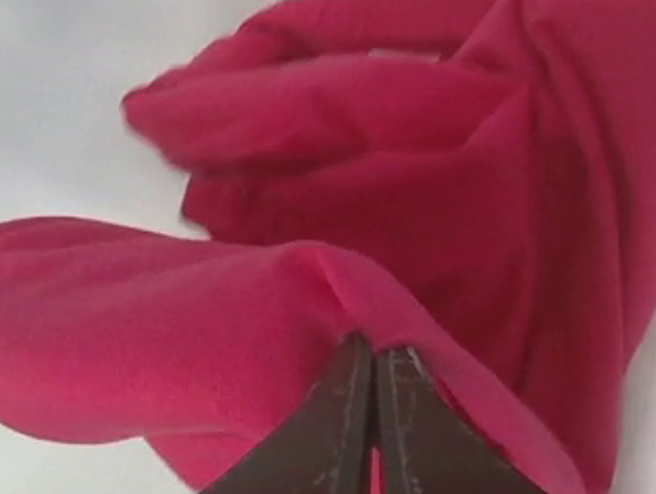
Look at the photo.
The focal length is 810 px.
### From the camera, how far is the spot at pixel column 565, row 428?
264 millimeters.

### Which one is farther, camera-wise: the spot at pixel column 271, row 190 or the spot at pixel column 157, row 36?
The spot at pixel column 157, row 36.

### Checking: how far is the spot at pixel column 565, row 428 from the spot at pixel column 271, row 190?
129 millimeters.

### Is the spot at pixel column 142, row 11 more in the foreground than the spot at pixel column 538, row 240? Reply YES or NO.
NO.

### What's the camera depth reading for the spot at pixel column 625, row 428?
272 millimeters.

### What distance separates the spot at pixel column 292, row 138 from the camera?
288 millimeters.

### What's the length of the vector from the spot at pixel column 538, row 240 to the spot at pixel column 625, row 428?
72 millimeters.

